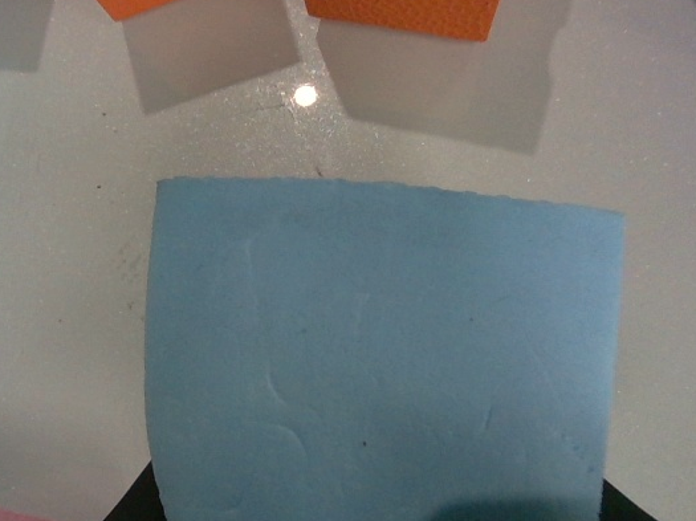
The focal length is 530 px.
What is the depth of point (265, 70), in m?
0.19
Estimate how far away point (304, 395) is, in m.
0.06
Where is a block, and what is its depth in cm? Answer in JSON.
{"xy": [379, 358], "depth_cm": 6.1}
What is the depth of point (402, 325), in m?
0.06
